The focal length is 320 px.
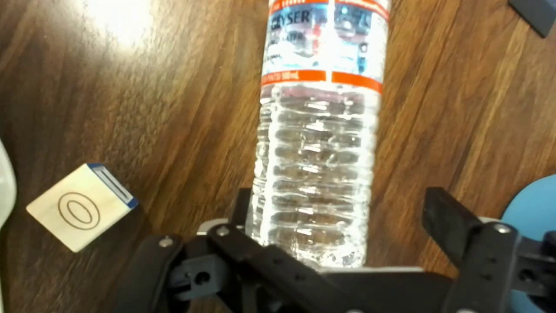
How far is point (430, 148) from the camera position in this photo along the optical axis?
23.4 centimetres

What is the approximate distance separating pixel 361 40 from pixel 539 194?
21.9 centimetres

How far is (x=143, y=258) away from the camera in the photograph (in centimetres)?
9.9

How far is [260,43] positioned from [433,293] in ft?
0.521

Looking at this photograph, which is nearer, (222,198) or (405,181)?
(222,198)

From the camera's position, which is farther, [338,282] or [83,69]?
[83,69]

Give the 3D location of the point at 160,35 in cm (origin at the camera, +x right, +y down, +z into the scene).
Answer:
(-6.6, -6.8, 17.6)

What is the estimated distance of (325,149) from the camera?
13.9 centimetres

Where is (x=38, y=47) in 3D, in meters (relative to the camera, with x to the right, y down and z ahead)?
(-0.121, -0.056, 0.160)

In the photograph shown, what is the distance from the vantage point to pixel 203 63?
184 millimetres

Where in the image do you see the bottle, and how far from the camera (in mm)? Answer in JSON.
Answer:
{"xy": [317, 143], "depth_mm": 139}

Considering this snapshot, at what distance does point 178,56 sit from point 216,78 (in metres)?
0.024

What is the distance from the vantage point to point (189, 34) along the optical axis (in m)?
0.180

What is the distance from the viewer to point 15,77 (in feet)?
0.519

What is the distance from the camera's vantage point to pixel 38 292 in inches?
6.58

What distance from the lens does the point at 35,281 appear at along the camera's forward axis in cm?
16.6

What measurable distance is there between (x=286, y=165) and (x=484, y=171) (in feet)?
0.630

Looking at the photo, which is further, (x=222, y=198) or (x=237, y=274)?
(x=222, y=198)

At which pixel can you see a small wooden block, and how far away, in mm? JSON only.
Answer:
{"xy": [80, 208], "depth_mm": 143}
